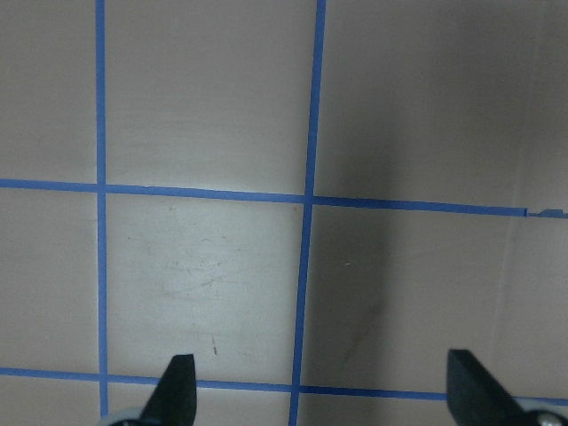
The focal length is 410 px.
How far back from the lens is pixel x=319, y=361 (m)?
Estimated at 0.512 metres.
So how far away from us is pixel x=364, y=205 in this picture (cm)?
About 48.1 centimetres.
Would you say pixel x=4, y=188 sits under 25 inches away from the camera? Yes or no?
Yes
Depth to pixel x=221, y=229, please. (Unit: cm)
It's about 48.7 centimetres away.
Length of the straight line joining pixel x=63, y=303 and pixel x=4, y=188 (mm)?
Best guess: 152 millimetres.
